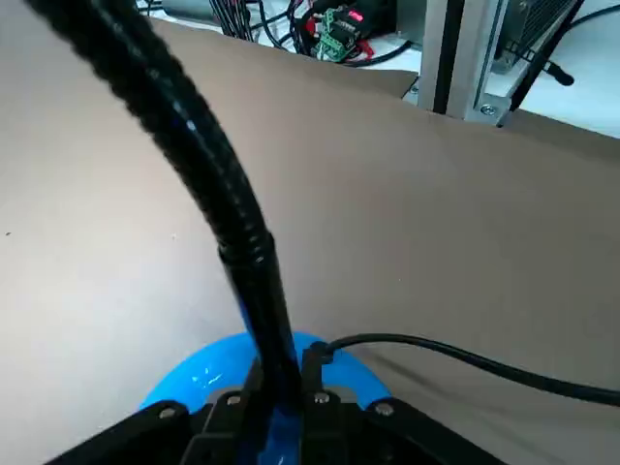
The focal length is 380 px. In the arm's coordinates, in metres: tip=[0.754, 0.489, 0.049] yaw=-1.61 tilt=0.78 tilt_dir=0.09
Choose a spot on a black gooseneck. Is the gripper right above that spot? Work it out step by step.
Black gooseneck: pixel (199, 155)
Spot straight below the gripper: (290, 365)
Offset right in the image ~ 0.007 m, ignoring height (the point only appears left of the landing spot because of the viewpoint)
Offset up in the image ~ -0.005 m, ignoring height (the point only appears above the landing spot because of the viewpoint)
Image right, in the arm's axes = (cos(yaw), sin(yaw)) = (cos(-1.61), sin(-1.61)) = (-0.039, -0.999)
Image up, in the arm's axes = (-sin(yaw), cos(yaw)) = (0.999, -0.039)
Move = offset right * image right + offset up * image up = 0.007 * (-0.039, -0.999) + (-0.005) * (0.999, -0.039) = (-0.005, -0.007) m
Target = tip + move = (0.754, 0.489) + (-0.005, -0.007) = (0.749, 0.482) m
Length of the move = sqrt((-0.005)**2 + (-0.007)**2) = 0.009 m
Lined up (within 0.02 m)? 0.009 < 0.02, so yes
